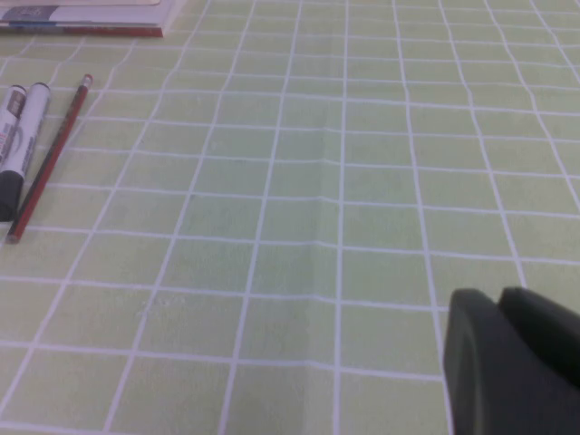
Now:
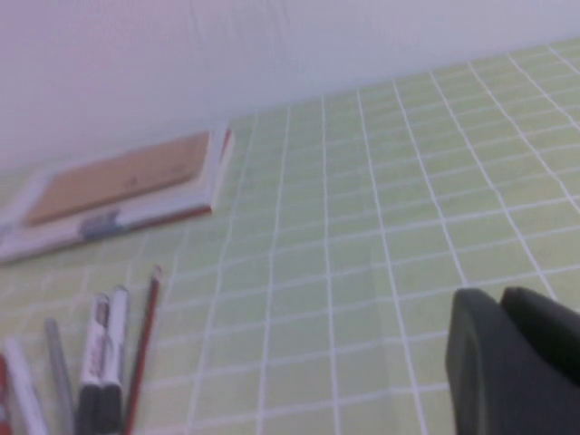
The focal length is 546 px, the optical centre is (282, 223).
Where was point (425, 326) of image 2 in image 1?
[365, 194]
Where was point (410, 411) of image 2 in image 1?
[331, 265]
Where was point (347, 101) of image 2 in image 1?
out of view
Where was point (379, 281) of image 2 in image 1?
[329, 144]
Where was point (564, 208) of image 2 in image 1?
[529, 120]
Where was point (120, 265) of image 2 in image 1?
[46, 63]
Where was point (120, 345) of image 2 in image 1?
[32, 139]
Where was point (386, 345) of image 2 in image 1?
[322, 203]
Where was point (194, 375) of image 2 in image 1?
[110, 188]
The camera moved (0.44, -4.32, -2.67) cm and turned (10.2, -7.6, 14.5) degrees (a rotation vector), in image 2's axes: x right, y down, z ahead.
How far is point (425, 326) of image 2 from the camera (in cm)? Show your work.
In image 1: (365, 194)
Lens distortion: small
With the camera's turn undone = (365, 194) rotated by (-10.2, 7.6, -14.5) degrees = (443, 261)
Shift in y = 261 - 326 = -65 px
Pixels from centre = 261 - 223 = 38 px
Depth = (focal length · move down - pixels from centre · move ahead) / shift = (546 · (-4.32) - 38 · (-2.67)) / (-65) = (-2358.72 - (-101.46)) / (-65) = -2257.26 / (-65) = 34.7 cm
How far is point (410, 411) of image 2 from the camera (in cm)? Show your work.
In image 1: (331, 265)
Lens distortion: small
With the camera's turn undone = (331, 265) rotated by (-10.2, 7.6, -14.5) degrees = (429, 342)
Shift in y = 342 - 411 = -69 px
Pixels from centre = 342 - 223 = 119 px
Depth = (focal length · move down - pixels from centre · move ahead) / shift = (546 · (-4.32) - 119 · (-2.67)) / (-69) = (-2358.72 - (-317.73)) / (-69) = -2040.99 / (-69) = 29.6 cm
